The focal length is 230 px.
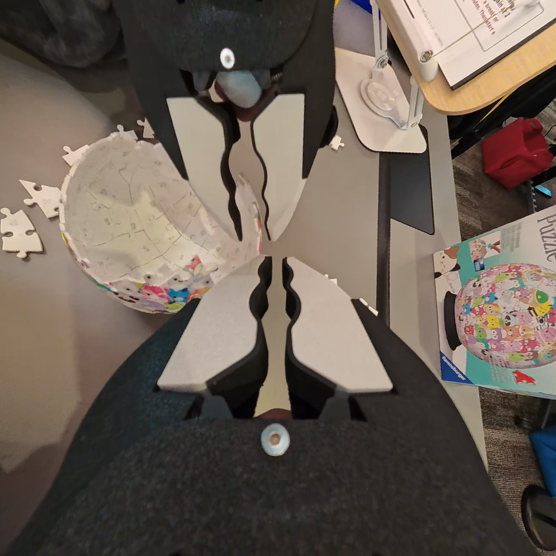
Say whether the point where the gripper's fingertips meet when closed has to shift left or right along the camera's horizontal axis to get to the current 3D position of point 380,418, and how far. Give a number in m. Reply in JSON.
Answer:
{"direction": "right", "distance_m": 0.025}

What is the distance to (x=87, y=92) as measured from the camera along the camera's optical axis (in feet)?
0.828

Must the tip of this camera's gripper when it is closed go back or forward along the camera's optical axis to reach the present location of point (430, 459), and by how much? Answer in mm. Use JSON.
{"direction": "back", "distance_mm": 93}

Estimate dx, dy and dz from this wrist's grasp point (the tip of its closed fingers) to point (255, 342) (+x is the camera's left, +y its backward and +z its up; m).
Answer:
(0.007, 0.068, -0.031)

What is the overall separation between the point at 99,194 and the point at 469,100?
37.7 cm

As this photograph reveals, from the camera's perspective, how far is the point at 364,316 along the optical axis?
0.086m

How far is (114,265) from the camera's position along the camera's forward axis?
0.548ft

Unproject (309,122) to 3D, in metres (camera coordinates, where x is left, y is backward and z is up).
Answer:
(-0.016, -0.118, 0.079)

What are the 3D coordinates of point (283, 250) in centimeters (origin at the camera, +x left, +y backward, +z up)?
(-0.7, -28.5, 3.4)

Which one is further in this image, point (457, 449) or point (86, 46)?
point (86, 46)

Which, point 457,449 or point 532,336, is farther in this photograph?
point 532,336

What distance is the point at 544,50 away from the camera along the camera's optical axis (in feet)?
0.739

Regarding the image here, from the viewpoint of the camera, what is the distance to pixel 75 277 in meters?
0.204

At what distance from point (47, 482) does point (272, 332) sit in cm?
19.9

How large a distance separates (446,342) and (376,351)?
325 millimetres

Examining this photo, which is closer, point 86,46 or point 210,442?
point 210,442

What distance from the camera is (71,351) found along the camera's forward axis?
190 millimetres

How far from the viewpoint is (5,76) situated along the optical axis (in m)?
0.229

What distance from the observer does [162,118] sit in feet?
0.392

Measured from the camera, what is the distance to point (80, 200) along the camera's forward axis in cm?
14.4

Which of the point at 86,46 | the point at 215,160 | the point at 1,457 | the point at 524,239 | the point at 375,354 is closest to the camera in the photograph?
the point at 375,354

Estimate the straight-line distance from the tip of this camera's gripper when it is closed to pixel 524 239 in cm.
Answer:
31.1

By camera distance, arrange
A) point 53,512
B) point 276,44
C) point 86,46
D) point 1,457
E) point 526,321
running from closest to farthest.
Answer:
point 53,512, point 276,44, point 1,457, point 86,46, point 526,321

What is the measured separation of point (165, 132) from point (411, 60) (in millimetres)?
334

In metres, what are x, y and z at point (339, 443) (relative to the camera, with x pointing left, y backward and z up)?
(-0.013, -0.049, -0.034)

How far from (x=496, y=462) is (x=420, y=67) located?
66.66 inches

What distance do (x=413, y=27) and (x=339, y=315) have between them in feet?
1.227
